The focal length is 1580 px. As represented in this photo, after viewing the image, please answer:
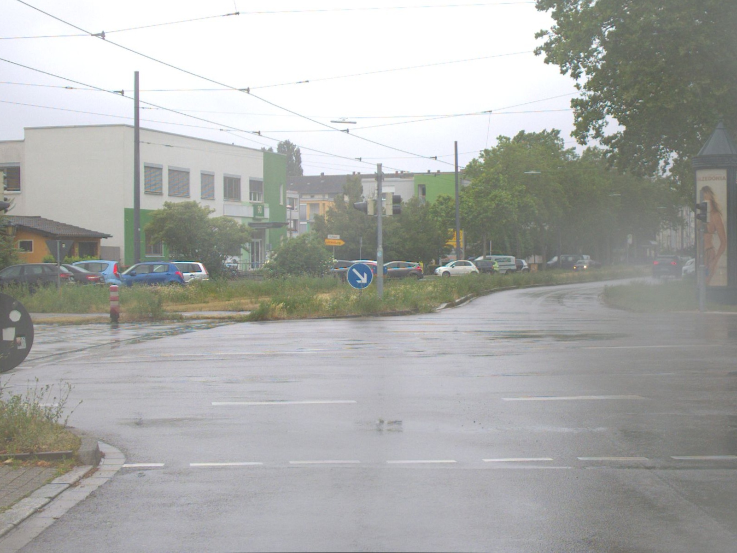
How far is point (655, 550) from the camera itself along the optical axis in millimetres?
8215

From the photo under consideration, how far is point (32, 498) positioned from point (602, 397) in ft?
27.1

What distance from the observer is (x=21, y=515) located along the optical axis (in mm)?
9038

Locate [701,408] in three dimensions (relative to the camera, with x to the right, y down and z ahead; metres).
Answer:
(3.17, 1.25, 15.10)

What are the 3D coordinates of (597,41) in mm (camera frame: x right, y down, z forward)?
(7317, -7443, 50472)

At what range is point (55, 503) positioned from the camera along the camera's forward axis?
939 cm

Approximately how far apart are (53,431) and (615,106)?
1864 inches

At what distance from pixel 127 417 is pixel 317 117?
877 inches

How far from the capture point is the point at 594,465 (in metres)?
11.3

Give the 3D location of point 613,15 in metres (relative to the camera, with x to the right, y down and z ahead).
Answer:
(7.83, -8.26, 50.45)

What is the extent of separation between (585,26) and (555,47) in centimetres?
198

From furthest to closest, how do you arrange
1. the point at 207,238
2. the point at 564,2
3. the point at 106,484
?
1. the point at 207,238
2. the point at 564,2
3. the point at 106,484

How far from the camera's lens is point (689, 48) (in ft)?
161

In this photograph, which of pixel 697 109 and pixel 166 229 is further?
pixel 166 229

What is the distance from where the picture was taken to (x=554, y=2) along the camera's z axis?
54683mm

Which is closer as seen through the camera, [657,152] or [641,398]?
[641,398]

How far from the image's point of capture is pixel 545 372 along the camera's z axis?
752 inches

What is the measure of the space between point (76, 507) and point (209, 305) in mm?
34081

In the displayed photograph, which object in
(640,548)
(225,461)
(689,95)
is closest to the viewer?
(640,548)

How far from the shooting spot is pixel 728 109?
49.0 meters

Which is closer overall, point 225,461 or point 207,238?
point 225,461

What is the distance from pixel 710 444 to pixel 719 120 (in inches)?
1709

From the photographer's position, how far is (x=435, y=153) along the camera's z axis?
35.8 meters
